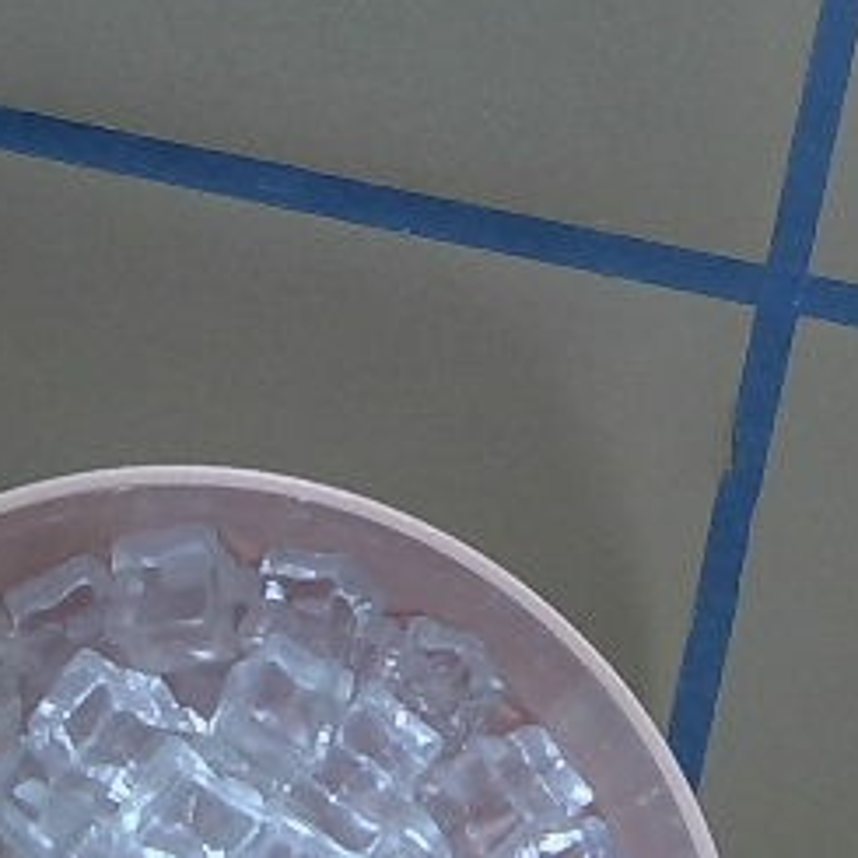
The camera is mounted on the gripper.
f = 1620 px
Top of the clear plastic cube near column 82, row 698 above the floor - 5.4 cm.
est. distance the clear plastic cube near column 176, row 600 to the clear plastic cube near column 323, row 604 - 3.0 cm.
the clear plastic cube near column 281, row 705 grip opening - 2.4 cm.
